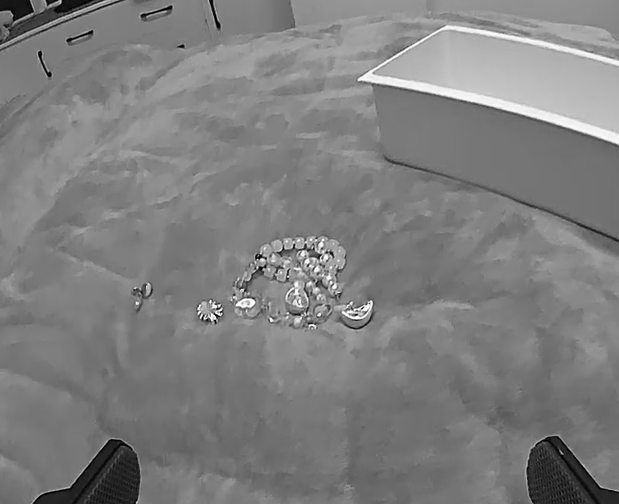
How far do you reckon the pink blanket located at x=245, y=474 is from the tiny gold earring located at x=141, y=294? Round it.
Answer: About 8 inches
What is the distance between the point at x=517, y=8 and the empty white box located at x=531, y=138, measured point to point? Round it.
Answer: About 47 inches
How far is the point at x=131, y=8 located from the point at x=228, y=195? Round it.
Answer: About 60 inches
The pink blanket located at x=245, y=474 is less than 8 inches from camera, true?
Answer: No
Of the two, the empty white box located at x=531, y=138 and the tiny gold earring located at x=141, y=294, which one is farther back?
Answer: The tiny gold earring
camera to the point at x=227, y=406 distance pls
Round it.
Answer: About 12 inches
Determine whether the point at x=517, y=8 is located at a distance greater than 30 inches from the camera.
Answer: Yes
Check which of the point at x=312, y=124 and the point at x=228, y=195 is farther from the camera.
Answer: The point at x=312, y=124
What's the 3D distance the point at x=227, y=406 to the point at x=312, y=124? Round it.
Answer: About 14 inches
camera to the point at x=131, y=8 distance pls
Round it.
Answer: About 61 inches
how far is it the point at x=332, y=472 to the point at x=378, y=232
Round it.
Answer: About 8 inches
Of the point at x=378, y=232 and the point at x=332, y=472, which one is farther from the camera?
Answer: The point at x=378, y=232
